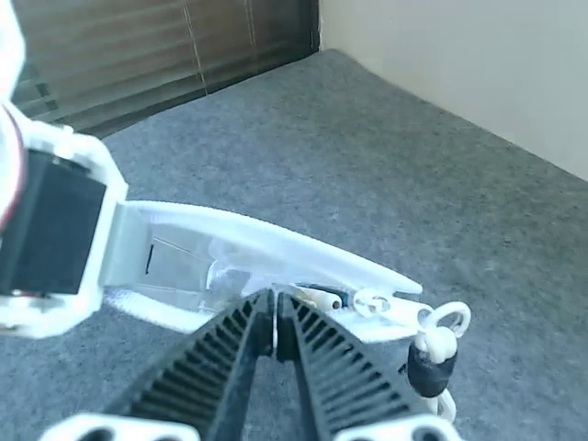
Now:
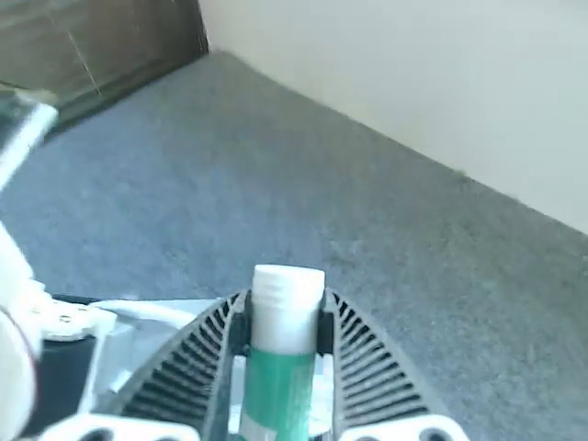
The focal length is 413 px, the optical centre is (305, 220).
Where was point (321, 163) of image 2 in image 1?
[442, 170]
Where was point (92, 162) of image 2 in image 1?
[186, 141]
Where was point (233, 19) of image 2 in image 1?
[354, 13]
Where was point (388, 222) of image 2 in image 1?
[531, 249]
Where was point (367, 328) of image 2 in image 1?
on the gripper
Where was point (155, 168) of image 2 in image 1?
[251, 155]
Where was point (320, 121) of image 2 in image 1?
[442, 125]
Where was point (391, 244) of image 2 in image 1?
[537, 277]
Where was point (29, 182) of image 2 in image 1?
[121, 153]
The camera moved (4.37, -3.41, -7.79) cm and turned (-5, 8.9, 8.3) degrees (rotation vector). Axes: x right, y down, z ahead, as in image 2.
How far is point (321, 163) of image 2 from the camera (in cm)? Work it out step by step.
Match in image 1: (442, 170)
Lens distortion: small
With the camera's turn undone = (442, 170) rotated by (5, -8.9, -8.3) degrees = (365, 121)
Shift in x = 365 - 321 = 44 px
Pixels from centre = 365 - 305 = 60 px
Depth = (focal length * move right - pixels from centre * move ahead) / shift = (413 * 4.37 - 60 * (-7.79)) / 44 = (1804.81 - (-467.4)) / 44 = 2272.21 / 44 = 51.6 cm
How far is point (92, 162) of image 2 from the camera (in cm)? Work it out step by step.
Match in image 1: (186, 141)
Lens distortion: small
With the camera's turn undone = (186, 141) rotated by (5, -8.9, -8.3) degrees = (96, 121)
Shift in y = 121 - 162 = -41 px
Pixels from centre = 121 - 220 = -99 px
Depth = (focal length * move down - pixels from centre * move ahead) / shift = (413 * (-3.41) - (-99) * (-7.79)) / (-41) = (-1408.33 - 771.21) / (-41) = -2179.54 / (-41) = 53.2 cm
